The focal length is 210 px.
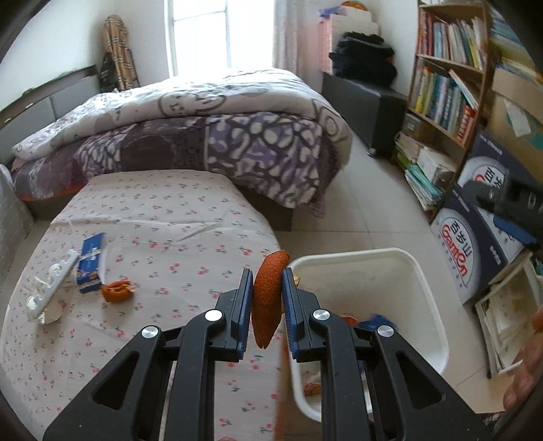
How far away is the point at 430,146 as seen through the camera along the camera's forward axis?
2.337 ft

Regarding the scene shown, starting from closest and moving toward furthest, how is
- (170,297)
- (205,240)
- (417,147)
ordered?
1. (170,297)
2. (205,240)
3. (417,147)

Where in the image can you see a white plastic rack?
(51, 288)

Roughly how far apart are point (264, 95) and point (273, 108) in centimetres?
4.2

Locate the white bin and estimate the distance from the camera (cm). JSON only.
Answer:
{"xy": [418, 273], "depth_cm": 25.7}

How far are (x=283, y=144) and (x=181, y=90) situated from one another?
363 mm

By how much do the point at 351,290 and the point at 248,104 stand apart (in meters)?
0.472

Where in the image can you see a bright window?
(200,34)

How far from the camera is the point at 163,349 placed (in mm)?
57

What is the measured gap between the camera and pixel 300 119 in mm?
448

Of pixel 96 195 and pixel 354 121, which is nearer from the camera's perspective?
pixel 96 195

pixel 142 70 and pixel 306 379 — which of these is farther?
pixel 142 70

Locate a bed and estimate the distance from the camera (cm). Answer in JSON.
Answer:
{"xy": [190, 136], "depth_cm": 43.7}

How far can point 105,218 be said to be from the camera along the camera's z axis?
0.325 metres

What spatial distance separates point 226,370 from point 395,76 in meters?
1.871

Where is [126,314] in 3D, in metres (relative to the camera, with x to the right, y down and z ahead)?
(-0.189, 0.121, 0.215)

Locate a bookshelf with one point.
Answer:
[448, 85]

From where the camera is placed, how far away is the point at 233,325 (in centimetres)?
7.2

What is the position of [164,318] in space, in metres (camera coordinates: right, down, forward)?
(-0.128, 0.117, 0.218)

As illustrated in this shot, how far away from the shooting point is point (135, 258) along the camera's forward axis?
278mm

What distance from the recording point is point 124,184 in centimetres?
41.2

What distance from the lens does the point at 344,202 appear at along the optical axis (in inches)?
30.28

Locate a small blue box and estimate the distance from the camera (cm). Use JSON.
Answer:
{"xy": [90, 263], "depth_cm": 24.2}
